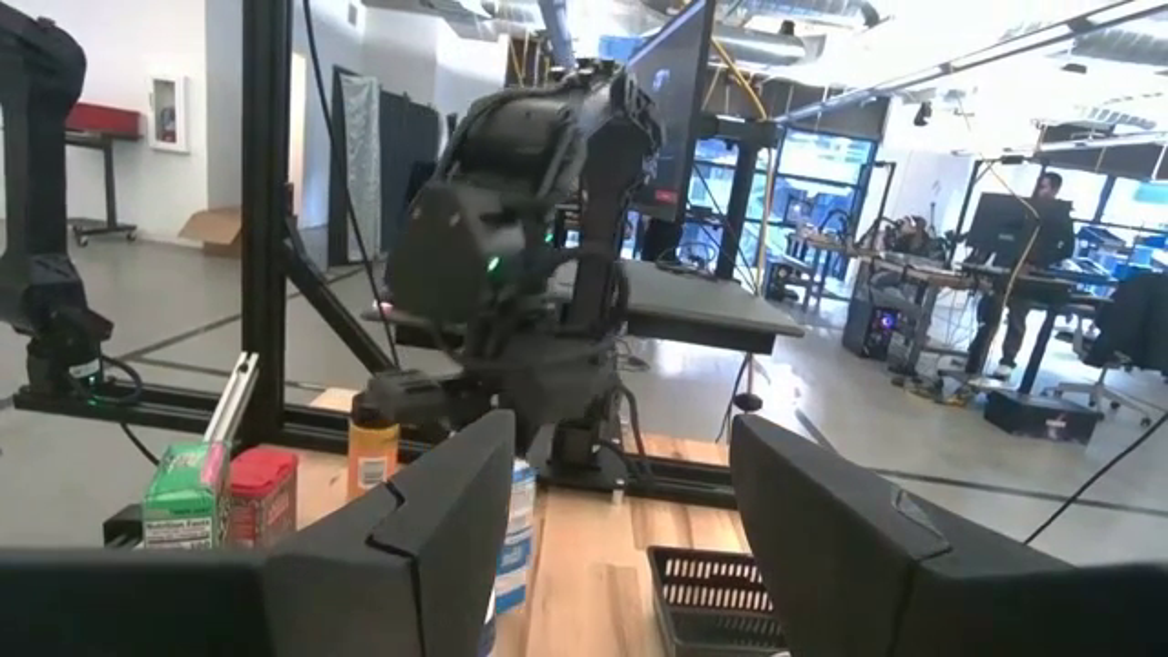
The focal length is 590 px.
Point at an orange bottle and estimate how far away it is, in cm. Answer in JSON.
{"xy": [362, 453], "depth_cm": 56.9}
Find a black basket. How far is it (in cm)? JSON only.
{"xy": [712, 601], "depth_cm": 51.1}
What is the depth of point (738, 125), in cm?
129.0
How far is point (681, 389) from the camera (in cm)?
340.0
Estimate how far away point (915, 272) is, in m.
4.450
